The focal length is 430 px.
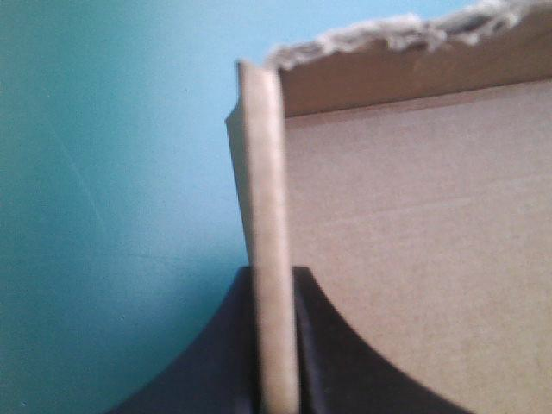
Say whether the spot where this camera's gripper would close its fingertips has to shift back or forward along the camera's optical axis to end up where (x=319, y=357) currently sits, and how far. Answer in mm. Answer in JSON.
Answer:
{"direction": "back", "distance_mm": 46}

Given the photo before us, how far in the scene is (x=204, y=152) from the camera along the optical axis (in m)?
0.335

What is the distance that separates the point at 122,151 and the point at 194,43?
0.112m

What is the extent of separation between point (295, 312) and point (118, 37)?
1.056ft

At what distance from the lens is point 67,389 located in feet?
0.893

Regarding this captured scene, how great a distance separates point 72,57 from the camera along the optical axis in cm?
33.4

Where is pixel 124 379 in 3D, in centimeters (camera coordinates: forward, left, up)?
(28.1, 9.7, -12.6)

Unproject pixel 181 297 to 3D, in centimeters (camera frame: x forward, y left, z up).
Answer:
(30.2, 6.5, -7.9)

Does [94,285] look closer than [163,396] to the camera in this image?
No

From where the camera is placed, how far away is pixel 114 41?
345 millimetres

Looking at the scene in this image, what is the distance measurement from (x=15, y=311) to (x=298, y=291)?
9.99 inches

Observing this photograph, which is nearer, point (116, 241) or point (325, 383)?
point (325, 383)

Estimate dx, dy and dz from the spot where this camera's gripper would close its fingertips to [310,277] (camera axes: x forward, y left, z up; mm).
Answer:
(-11, -8, 8)

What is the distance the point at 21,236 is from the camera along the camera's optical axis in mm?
290

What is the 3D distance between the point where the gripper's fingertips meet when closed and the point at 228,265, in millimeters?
200

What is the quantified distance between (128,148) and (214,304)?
0.133 metres

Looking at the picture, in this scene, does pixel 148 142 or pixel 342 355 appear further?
pixel 148 142

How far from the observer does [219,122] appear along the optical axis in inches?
13.58

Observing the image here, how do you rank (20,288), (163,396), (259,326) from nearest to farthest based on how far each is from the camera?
(163,396) → (259,326) → (20,288)

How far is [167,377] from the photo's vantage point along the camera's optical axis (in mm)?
69

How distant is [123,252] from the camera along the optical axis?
302 millimetres

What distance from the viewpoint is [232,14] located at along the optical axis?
376 mm

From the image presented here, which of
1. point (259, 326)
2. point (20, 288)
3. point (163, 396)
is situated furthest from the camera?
point (20, 288)

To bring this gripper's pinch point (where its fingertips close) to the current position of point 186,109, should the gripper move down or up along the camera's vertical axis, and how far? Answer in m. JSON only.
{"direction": "up", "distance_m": 0.092}

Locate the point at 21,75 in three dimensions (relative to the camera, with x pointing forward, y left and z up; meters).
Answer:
(0.322, 0.188, 0.083)

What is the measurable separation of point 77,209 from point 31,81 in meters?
0.105

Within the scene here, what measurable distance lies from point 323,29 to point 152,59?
0.510ft
